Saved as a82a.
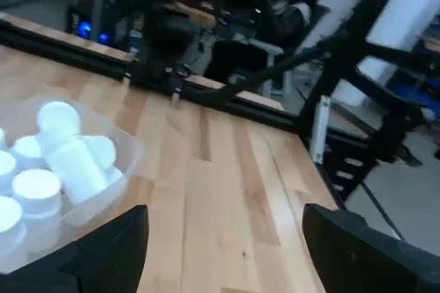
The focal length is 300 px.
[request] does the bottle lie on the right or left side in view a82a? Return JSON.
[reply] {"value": "left"}
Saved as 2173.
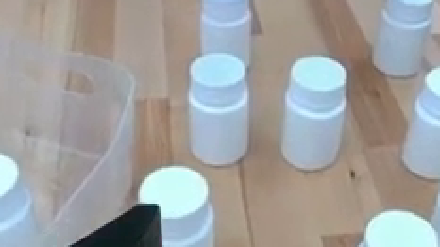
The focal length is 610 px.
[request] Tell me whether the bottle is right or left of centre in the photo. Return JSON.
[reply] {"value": "right"}
